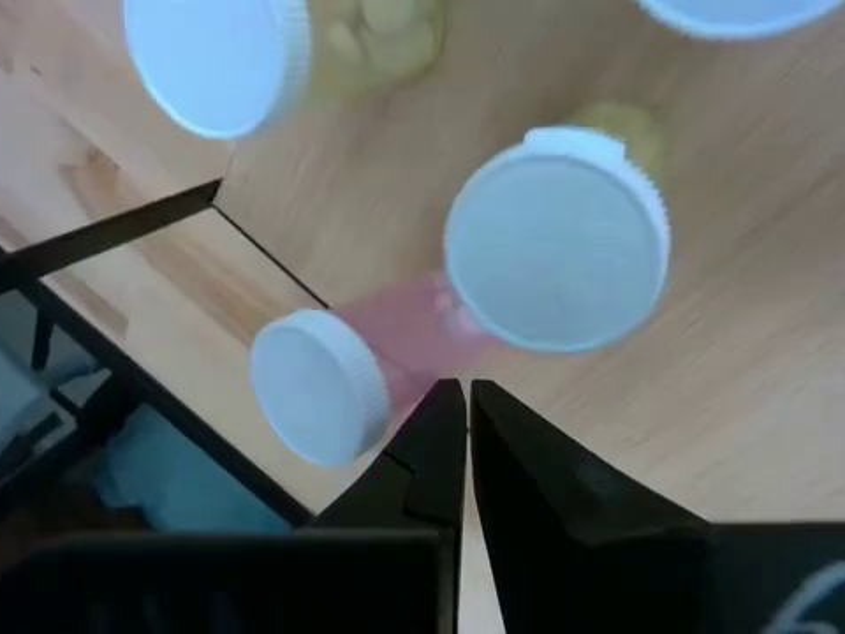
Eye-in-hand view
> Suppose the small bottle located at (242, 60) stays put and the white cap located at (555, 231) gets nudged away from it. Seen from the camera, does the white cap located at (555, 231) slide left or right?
right
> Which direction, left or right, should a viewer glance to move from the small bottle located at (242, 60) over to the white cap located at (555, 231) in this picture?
right
